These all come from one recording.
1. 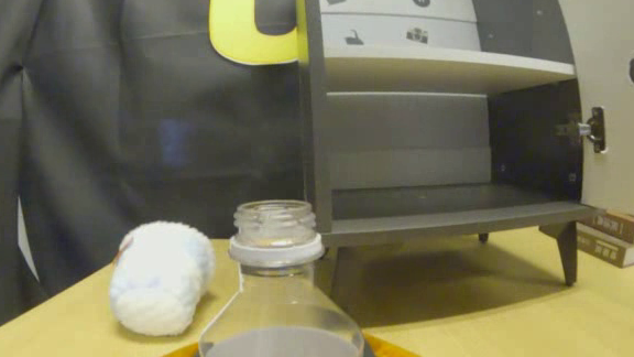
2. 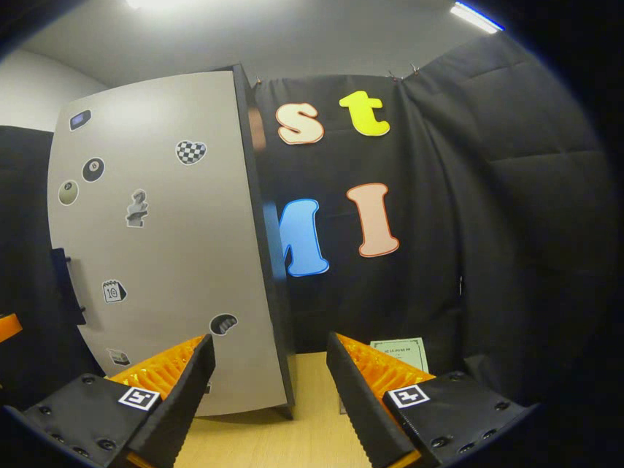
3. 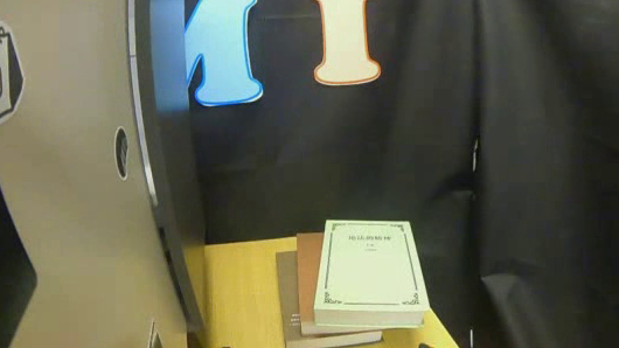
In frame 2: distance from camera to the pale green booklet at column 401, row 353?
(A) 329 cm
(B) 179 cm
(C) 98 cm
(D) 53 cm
D
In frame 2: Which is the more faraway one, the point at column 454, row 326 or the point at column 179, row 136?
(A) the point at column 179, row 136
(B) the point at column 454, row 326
B
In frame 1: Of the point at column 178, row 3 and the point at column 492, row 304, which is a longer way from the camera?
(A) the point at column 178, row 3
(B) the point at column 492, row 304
A
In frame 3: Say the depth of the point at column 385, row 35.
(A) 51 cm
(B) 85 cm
B
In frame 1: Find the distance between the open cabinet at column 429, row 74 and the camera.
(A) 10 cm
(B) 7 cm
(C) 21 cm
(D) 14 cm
C
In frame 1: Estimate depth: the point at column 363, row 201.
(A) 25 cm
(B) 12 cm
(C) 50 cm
A
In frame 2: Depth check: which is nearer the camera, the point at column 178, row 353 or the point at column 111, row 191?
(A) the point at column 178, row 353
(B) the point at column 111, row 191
A
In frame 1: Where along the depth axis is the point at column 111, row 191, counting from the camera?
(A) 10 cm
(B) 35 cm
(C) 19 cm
B
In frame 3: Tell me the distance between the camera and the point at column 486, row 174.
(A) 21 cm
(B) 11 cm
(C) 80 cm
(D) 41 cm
C
